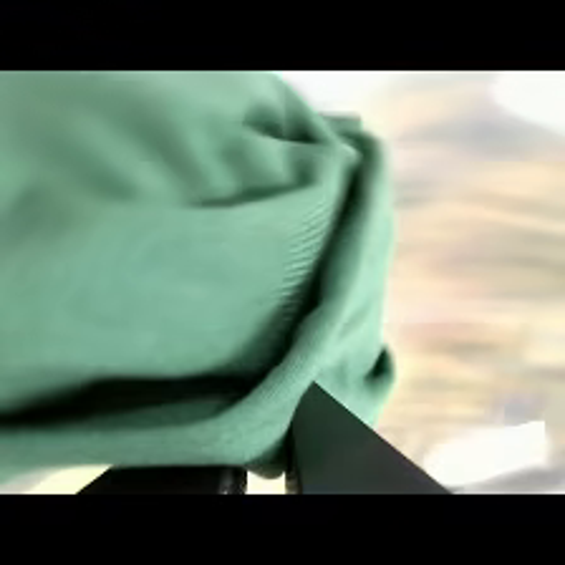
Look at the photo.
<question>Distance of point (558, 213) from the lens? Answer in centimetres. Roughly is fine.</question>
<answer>approximately 45 centimetres</answer>
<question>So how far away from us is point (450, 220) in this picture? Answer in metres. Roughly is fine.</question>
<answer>approximately 0.41 metres</answer>
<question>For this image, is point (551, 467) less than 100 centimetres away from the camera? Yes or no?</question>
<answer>yes</answer>
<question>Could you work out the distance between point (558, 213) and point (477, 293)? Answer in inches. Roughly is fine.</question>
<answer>approximately 3 inches</answer>
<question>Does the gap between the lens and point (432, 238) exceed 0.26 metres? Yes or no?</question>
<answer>yes</answer>
